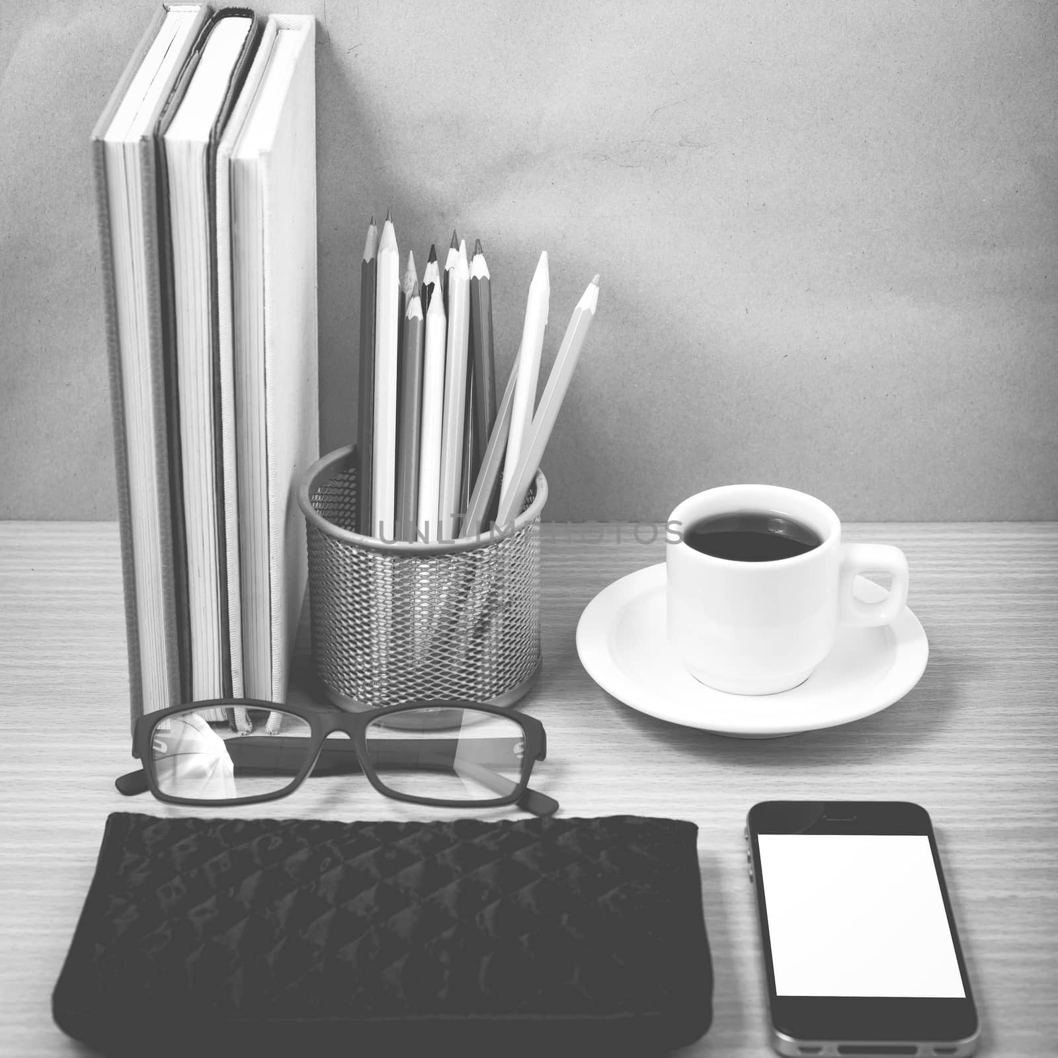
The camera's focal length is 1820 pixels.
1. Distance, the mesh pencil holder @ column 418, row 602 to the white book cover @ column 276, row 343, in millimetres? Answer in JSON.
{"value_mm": 101}
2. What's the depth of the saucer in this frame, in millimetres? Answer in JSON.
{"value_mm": 643}
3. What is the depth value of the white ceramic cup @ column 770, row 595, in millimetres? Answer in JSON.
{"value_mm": 618}
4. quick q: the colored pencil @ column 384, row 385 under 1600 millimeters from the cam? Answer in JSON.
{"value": true}
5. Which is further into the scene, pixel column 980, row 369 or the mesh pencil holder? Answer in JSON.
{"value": "pixel column 980, row 369"}
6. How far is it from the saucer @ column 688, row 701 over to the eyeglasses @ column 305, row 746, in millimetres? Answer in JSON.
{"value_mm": 135}
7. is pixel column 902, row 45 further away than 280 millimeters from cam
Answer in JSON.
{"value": true}
